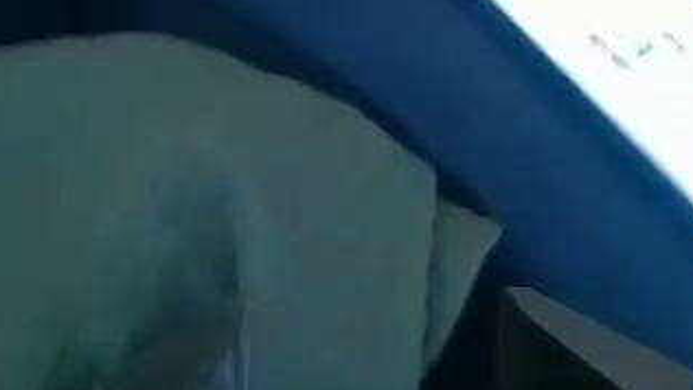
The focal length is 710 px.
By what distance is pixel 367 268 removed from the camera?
197mm

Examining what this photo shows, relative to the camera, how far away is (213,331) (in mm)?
87

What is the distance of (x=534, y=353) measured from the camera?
0.092m

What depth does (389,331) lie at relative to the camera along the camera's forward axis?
0.638ft

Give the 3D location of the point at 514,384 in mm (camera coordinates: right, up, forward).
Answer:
(23, -26, 99)

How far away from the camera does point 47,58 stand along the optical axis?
8.25 inches

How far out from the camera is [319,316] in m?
0.192

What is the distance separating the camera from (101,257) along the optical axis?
7.39 inches

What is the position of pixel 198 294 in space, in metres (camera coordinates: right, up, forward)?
(-0.040, -0.027, 0.190)

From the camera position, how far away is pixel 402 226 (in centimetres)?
20.2

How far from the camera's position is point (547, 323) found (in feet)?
0.298
